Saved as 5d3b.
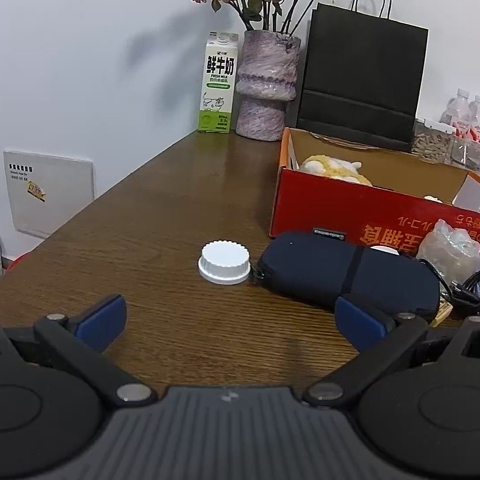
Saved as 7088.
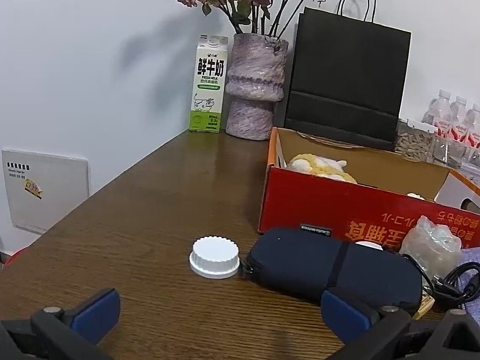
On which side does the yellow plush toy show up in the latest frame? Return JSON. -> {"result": "right"}
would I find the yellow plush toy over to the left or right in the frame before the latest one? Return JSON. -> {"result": "right"}
